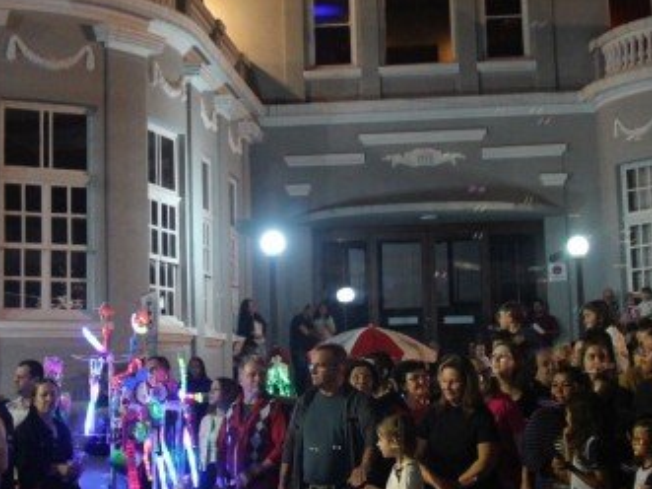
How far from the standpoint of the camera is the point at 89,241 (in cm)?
1465

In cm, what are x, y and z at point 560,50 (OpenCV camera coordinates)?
(375, -311, 2109)

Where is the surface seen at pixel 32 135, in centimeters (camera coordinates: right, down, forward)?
(-331, -123, 1454)

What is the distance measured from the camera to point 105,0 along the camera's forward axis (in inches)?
576

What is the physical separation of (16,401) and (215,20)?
8.41 metres

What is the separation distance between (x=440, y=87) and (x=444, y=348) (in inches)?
164

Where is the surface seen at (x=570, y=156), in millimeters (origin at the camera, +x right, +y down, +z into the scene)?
(3847, -1388, 20805)

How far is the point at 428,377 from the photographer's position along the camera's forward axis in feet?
30.2

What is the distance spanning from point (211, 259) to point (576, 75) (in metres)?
6.94

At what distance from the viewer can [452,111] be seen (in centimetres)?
2087

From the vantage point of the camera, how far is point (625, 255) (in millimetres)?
20193

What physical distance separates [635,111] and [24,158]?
9.77 m

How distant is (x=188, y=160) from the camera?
54.9ft

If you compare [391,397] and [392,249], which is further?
[392,249]

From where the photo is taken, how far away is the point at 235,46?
20.6 metres

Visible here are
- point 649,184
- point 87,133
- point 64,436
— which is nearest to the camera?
point 64,436

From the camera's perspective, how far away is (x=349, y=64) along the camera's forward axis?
2113 centimetres

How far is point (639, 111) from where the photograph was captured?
65.1 feet

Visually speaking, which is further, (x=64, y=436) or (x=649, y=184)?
(x=649, y=184)

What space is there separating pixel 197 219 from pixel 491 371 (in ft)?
24.5

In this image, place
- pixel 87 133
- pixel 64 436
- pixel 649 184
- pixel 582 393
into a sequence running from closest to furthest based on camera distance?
pixel 582 393, pixel 64 436, pixel 87 133, pixel 649 184

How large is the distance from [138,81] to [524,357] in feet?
22.5

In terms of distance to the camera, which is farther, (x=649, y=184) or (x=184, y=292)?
(x=649, y=184)
